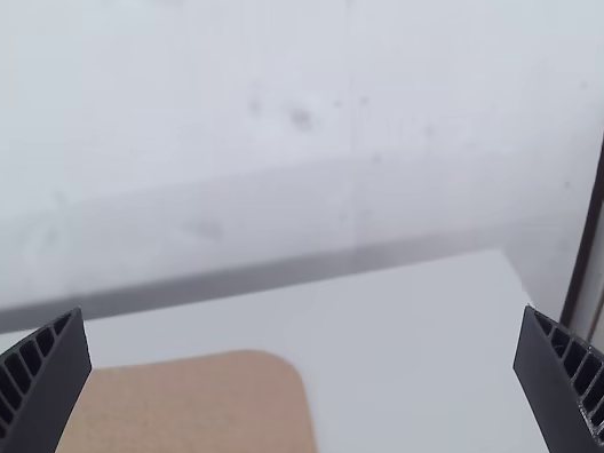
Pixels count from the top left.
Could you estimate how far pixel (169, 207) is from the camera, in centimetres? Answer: The depth is 75.3cm.
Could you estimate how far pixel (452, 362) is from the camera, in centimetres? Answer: The depth is 40.8cm.
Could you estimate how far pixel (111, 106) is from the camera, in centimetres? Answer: The depth is 66.2cm.
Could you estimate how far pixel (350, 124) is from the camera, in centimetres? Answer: The depth is 71.7cm.
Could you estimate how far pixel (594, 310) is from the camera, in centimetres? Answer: The depth is 93.8cm.
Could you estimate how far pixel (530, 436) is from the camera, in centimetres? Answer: The depth is 35.2cm.
